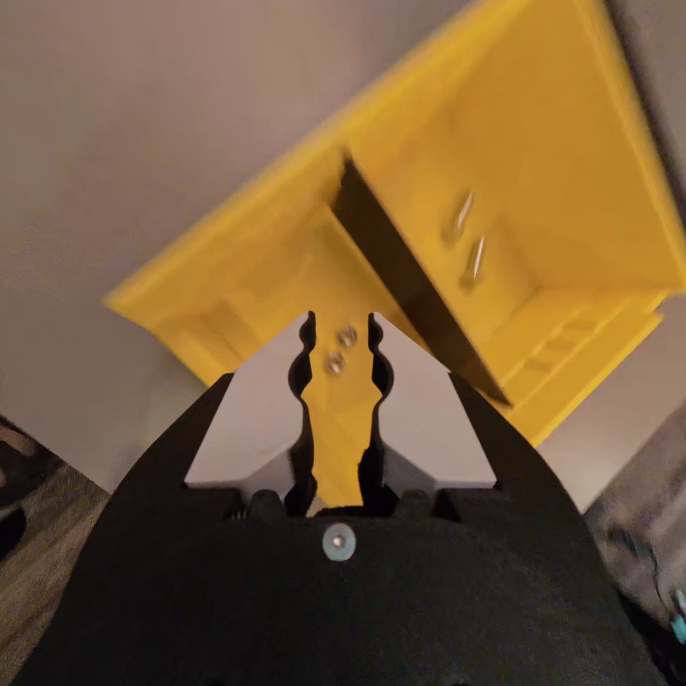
* **the dark divider located at (x=404, y=274) distance to camera:** 20.3 cm
* **3D distance between the surface at (x=575, y=331) and the dark divider located at (x=404, y=274):** 14.2 cm
* **the surface at (x=33, y=70) distance from viewpoint:** 18.2 cm
